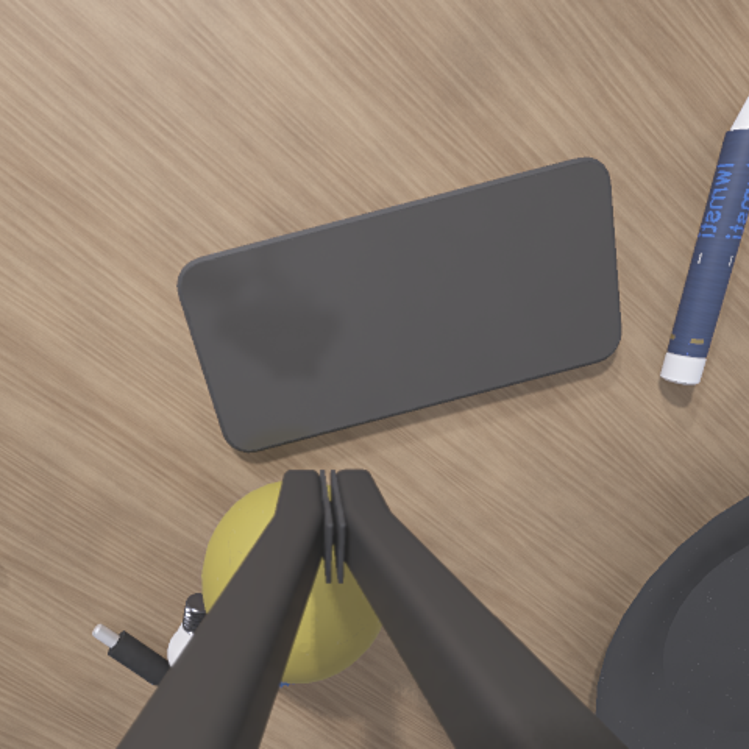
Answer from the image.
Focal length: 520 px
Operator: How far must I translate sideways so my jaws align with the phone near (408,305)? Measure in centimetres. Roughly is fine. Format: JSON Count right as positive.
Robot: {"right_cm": 3}
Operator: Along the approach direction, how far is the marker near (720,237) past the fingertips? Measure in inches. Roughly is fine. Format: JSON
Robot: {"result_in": 3}
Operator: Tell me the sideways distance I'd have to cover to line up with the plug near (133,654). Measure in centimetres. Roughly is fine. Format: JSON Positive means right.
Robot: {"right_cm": -8}
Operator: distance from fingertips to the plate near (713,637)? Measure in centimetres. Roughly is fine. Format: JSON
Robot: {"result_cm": 24}
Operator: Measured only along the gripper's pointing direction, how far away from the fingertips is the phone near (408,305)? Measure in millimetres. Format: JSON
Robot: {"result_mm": 67}
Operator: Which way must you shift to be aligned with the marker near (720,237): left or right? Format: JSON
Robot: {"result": "right"}
